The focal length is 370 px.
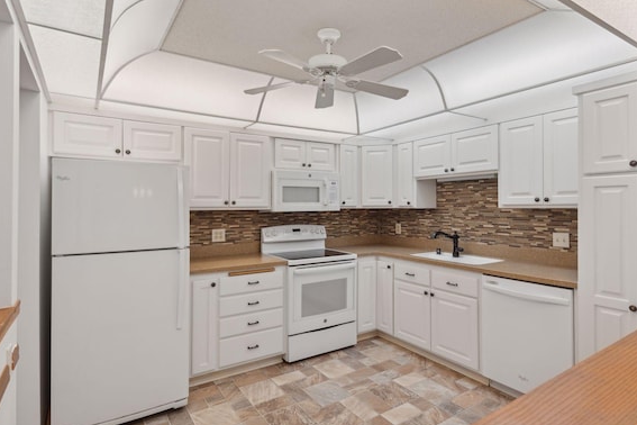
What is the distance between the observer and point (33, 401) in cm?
208

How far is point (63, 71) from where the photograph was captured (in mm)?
2139

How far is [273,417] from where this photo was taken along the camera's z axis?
2441 millimetres

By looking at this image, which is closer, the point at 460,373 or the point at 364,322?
the point at 460,373

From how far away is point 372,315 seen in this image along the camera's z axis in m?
3.79

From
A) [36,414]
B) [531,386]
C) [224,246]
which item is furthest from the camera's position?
[224,246]

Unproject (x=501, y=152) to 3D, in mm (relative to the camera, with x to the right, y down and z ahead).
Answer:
(1526, -500, 3034)

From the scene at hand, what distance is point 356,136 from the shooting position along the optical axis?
13.8 feet

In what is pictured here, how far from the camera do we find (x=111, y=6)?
1.43 metres

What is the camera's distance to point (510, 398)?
103 inches

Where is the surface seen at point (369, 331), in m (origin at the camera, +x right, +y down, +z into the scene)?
(0.53, 1.23, 3.78)

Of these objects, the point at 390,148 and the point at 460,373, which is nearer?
the point at 460,373

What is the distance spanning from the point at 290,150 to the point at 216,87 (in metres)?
0.92

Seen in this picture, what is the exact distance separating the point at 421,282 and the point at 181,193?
2.18 metres

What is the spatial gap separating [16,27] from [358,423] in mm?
2706

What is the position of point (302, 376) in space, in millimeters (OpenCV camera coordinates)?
(-129, 1351, 3016)

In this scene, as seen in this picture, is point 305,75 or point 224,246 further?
point 224,246

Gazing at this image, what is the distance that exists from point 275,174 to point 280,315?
1.30m

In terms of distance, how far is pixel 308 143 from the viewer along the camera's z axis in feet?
12.3

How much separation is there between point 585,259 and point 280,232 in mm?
2599

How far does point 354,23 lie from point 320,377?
8.53 feet

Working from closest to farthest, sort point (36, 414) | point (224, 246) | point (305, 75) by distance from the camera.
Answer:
1. point (36, 414)
2. point (305, 75)
3. point (224, 246)

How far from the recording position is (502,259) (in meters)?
3.32
